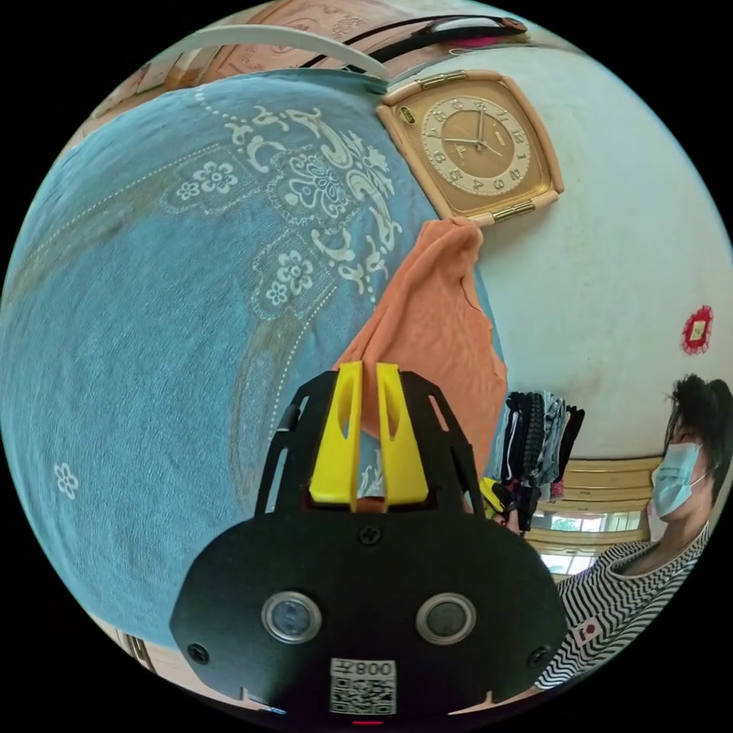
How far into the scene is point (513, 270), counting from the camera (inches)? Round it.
32 in
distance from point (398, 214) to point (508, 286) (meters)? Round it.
0.80 m
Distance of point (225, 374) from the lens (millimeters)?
177 mm
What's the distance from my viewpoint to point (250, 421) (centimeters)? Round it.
19 cm
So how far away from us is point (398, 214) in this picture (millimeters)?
409 mm
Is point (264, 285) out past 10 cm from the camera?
yes
